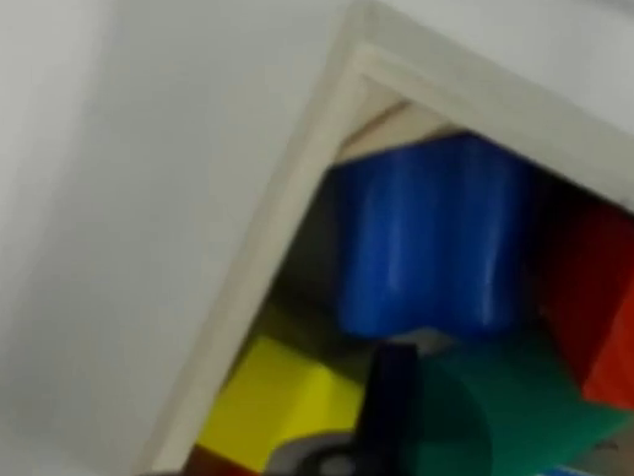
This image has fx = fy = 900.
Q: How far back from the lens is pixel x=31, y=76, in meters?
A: It's roughly 0.192 m from the lens.
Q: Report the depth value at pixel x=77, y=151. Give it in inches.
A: 7.7 in.
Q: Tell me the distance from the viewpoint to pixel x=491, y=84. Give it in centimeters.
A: 18.0 cm or so.
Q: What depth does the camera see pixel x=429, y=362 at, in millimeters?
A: Roughly 144 mm from the viewpoint.
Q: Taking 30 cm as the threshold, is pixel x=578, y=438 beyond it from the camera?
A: no
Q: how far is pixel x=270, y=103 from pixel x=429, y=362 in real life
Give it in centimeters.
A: roughly 7.2 cm
